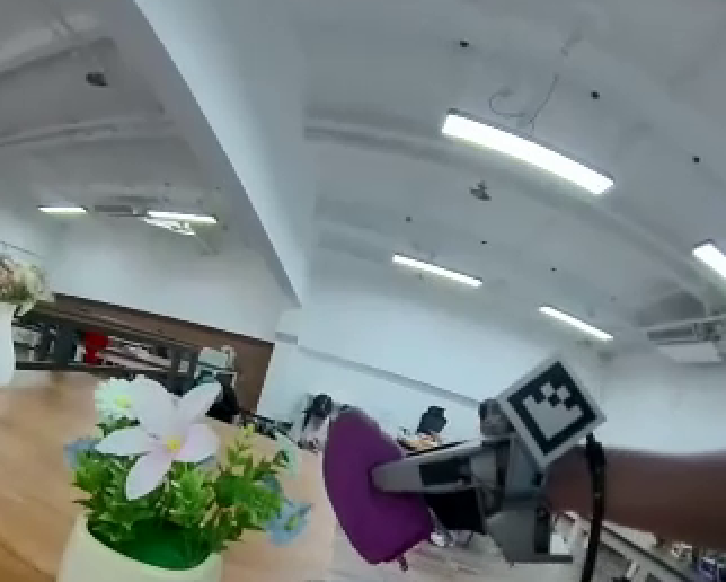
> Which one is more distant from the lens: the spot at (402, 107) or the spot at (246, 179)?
The spot at (402, 107)
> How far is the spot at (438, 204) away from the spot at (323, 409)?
~2.83 meters
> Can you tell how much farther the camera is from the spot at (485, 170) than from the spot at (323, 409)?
~0.96 meters
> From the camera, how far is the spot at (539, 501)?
~0.24 meters
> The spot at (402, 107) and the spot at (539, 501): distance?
~3.41 meters
